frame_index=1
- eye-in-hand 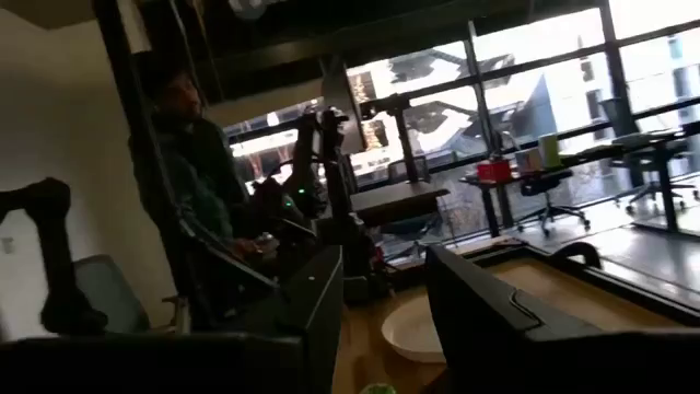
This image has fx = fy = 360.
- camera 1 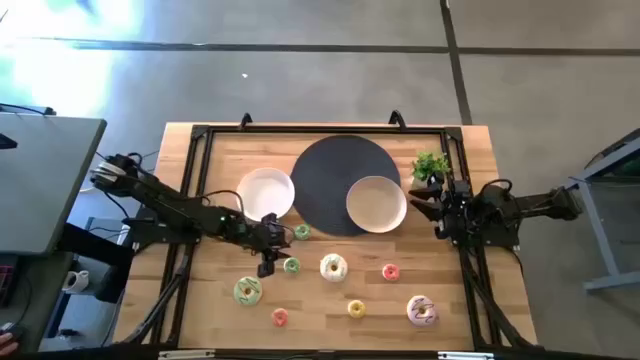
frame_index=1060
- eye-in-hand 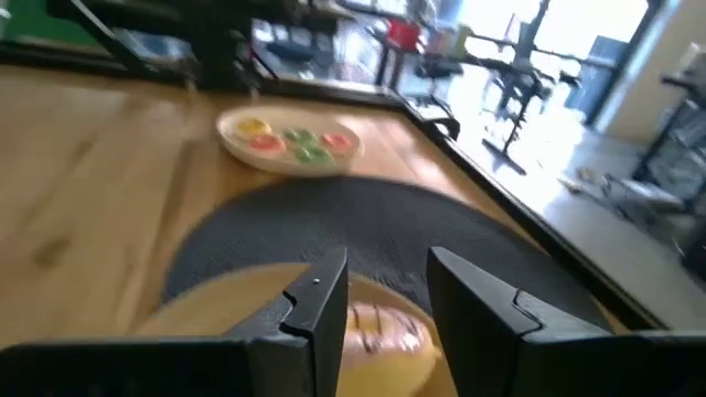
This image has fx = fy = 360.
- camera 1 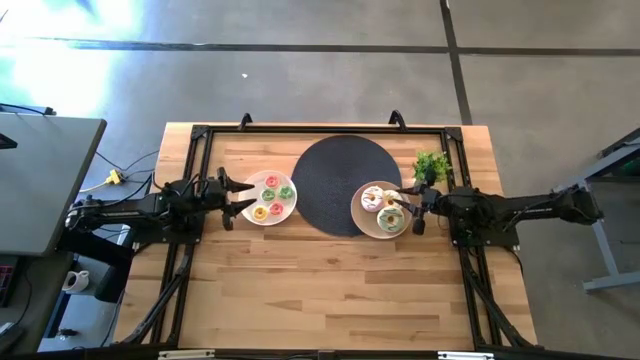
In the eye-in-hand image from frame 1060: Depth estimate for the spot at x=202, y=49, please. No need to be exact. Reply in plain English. It's roughly 0.6 m from the lens.
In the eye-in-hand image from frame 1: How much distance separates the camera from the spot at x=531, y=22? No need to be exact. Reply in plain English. 3.5 m or so.
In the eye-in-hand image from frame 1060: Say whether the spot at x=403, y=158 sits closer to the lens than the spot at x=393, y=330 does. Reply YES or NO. NO
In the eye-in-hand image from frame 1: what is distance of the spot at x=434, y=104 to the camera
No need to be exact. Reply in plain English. Close to 3.5 m.
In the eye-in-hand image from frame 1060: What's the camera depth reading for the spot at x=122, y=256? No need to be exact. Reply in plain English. It's roughly 0.3 m from the lens.
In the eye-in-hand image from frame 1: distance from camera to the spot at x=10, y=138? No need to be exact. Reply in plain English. Its depth is about 1.7 m.
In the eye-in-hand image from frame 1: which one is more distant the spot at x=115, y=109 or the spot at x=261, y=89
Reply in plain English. Probably the spot at x=261, y=89.
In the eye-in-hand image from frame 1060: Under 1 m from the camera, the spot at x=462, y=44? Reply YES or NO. NO
